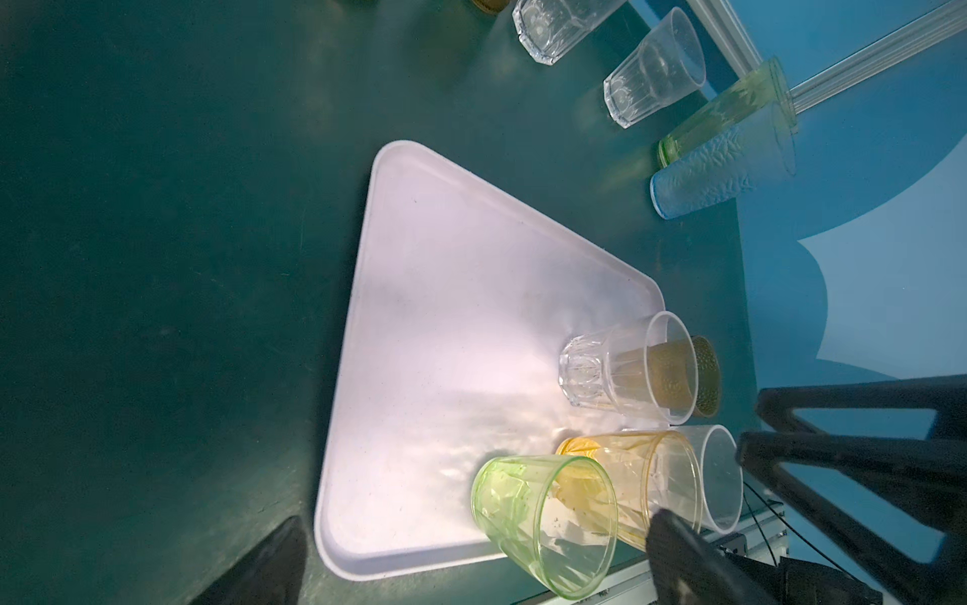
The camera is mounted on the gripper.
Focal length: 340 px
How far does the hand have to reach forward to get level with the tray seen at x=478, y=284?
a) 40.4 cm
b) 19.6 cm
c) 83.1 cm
b)

